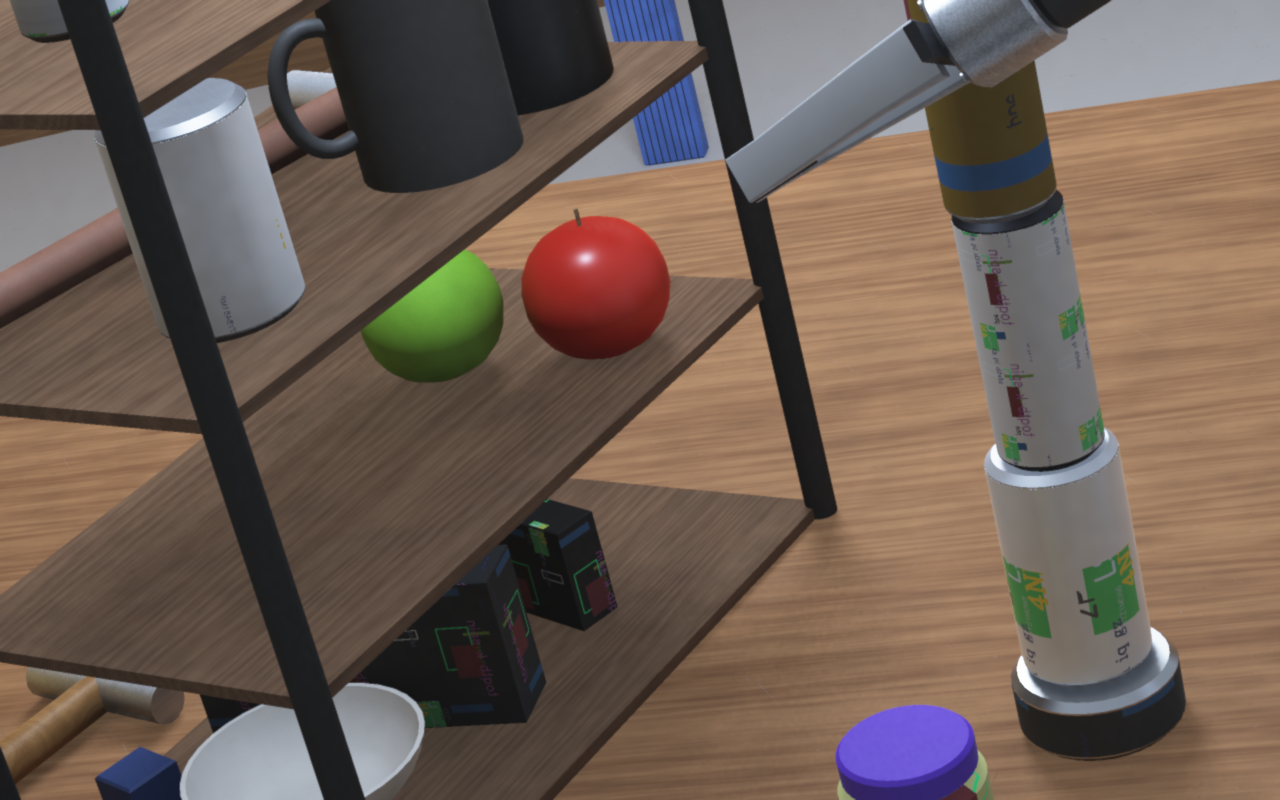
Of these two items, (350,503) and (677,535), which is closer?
(350,503)

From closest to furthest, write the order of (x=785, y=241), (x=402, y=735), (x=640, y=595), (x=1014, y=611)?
(x=1014, y=611), (x=402, y=735), (x=640, y=595), (x=785, y=241)

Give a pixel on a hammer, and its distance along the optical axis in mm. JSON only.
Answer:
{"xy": [79, 713], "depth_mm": 1657}

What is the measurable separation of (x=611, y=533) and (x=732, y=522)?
7.7 centimetres

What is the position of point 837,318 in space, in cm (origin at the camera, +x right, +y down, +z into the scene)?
(13.7, -5.6, 194.8)

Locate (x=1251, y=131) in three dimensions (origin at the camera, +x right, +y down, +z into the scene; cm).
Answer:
(45.1, -19.8, 207.5)

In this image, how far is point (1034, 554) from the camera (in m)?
1.375

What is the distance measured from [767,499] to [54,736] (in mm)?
448

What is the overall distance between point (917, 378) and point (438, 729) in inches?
17.52

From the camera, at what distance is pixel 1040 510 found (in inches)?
53.56

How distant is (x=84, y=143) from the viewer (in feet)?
16.557

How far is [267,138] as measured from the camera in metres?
1.528

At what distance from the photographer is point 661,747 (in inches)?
59.52

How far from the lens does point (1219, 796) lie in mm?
1360

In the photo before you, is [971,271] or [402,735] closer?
[971,271]

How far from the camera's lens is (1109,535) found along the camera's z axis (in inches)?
53.98

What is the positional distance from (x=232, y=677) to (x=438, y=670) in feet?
0.679

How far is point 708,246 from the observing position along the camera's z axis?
2.115 meters
